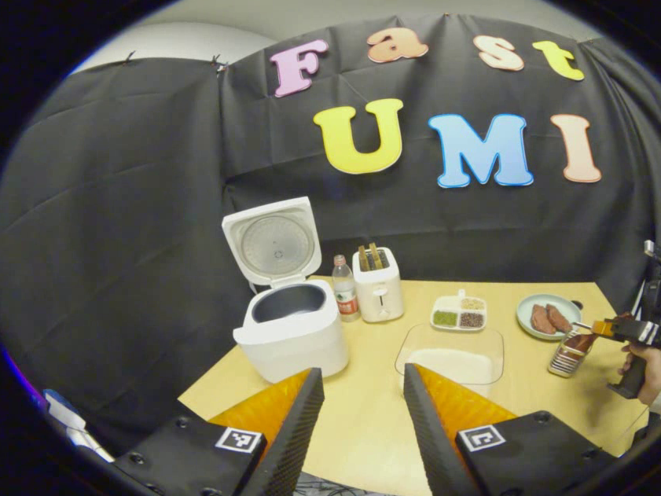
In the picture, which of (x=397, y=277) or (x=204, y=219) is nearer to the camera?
(x=397, y=277)

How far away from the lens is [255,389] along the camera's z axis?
0.57 meters

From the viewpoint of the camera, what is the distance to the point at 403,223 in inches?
39.34

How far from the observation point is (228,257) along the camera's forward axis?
1287 millimetres

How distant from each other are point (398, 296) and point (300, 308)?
32.3cm

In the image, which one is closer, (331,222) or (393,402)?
(393,402)

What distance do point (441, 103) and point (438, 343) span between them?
93.6cm

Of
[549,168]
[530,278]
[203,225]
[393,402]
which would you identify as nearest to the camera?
[393,402]

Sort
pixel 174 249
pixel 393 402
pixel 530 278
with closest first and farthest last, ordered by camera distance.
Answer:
pixel 393 402 → pixel 530 278 → pixel 174 249

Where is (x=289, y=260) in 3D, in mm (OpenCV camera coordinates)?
(-134, 45, 806)

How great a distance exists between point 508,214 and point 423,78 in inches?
27.44

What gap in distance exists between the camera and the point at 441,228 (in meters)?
0.94

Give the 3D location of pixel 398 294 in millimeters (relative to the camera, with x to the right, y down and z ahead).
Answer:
(214, 166, 756)

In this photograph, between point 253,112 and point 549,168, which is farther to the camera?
point 253,112

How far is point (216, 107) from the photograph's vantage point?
45.41 inches

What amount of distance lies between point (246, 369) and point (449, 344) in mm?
610

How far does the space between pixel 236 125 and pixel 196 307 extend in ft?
3.57

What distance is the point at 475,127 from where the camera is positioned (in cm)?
71.5

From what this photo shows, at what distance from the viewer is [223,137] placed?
121.7 cm

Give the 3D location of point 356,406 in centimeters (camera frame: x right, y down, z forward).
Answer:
(4.8, 41.7, 47.1)

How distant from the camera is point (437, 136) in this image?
790 mm

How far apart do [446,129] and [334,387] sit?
1028 mm

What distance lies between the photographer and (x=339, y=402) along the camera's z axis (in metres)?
0.49
